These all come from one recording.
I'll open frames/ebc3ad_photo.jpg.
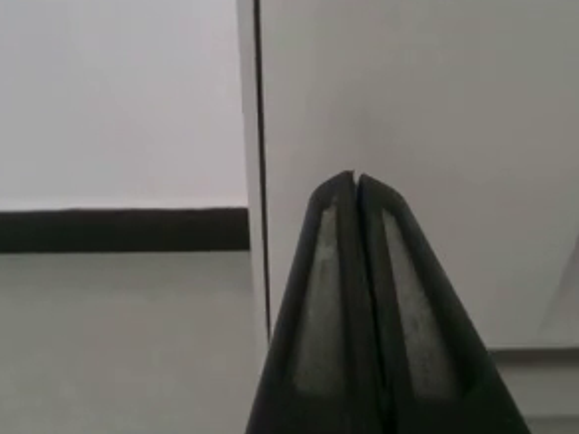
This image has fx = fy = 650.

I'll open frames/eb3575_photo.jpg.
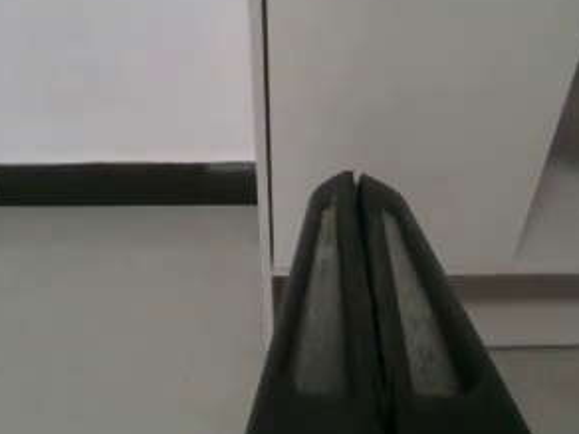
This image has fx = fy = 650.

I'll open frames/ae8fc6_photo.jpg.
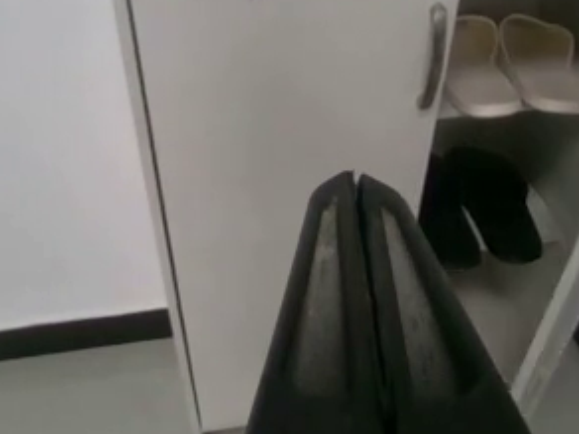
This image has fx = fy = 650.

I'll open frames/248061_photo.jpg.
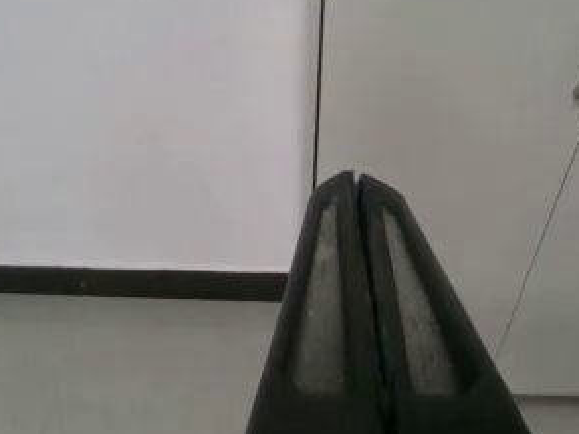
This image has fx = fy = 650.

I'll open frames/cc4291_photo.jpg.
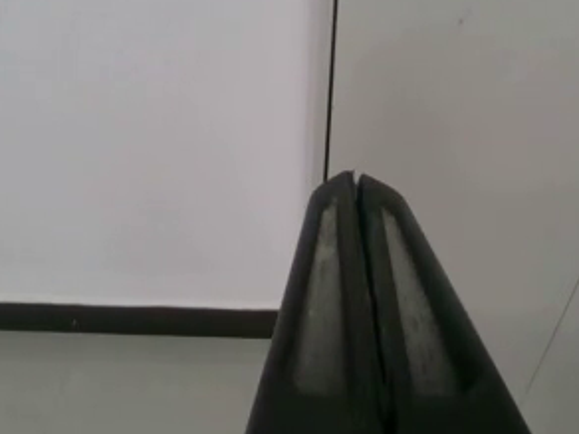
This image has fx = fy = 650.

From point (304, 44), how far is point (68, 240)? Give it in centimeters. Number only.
44.0
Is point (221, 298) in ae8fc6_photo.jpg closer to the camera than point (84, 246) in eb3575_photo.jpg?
Yes
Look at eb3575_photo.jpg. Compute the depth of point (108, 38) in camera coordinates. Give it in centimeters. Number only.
71.5
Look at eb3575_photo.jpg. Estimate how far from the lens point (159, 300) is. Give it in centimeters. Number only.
74.5
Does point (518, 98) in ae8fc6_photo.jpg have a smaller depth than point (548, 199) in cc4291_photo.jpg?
No
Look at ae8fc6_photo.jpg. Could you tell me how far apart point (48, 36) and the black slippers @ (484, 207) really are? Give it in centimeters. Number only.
52.0
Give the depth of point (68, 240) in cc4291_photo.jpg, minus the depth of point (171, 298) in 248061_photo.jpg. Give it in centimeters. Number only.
-16.7
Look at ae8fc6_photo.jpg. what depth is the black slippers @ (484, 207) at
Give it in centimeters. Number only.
77.4
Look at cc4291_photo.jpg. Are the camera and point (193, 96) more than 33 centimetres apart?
Yes
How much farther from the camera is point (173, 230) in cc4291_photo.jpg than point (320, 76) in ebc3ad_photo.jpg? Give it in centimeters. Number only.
52.9
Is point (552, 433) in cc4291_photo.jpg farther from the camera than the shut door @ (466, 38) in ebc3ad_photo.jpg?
Yes
